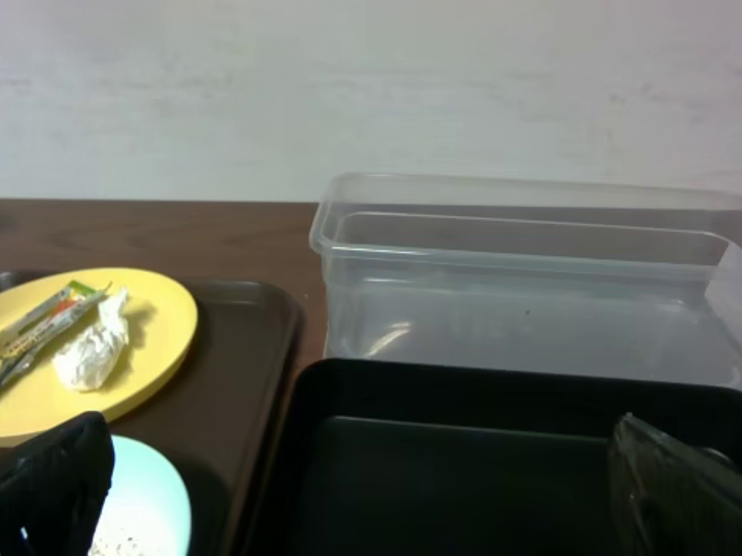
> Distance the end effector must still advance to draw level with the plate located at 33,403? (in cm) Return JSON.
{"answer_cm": 18.2}
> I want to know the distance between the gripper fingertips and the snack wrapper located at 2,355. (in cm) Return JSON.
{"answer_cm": 33.9}
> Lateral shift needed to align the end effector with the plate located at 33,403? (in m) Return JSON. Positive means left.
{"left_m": 0.205}
